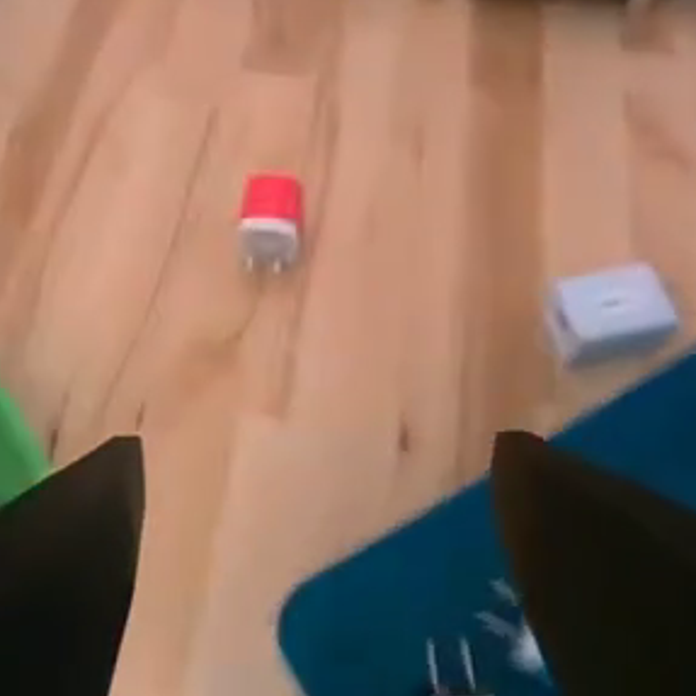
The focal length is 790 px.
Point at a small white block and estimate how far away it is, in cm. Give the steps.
Position in the image: (609, 314)
Opposite edges: (549, 328), (670, 300)
Apparent span = sqrt((670 - 549)^2 + (328 - 300)^2) = 124 px
True span: about 5.4 cm
Depth = focal length * true span / apparent span = 790 * 5.4 / 124 = 34.4 cm
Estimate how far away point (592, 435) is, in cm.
30.6
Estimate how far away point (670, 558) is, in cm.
6.8
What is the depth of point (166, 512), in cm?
33.9
